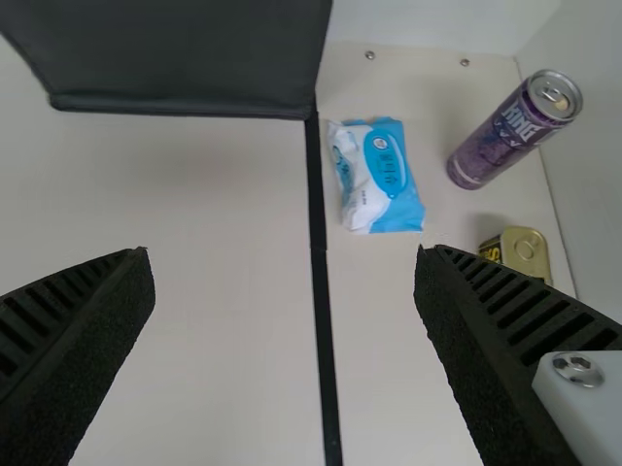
Question: How far from the camera would you say the spot at pixel (x=251, y=140) is?
Answer: 45.4cm.

Question: Give an estimate of the distance between the gold tin at (x=525, y=253) and the spot at pixel (x=251, y=140).
Answer: About 33.2cm apart.

Question: Estimate the true distance between the spot at pixel (x=228, y=35) and the spot at pixel (x=186, y=116).
Answer: That's roughly 12.9cm.

Question: distance from camera to the spot at pixel (x=474, y=384)?
Answer: 7.6cm.

Question: Tell me which of the spot at pixel (x=298, y=91) and the spot at pixel (x=24, y=294) sits nearer to the lens.
Answer: The spot at pixel (x=24, y=294), it seems.

Question: How far from the camera would you say the spot at pixel (x=228, y=35) is?
Answer: Somewhere near 35.3cm.

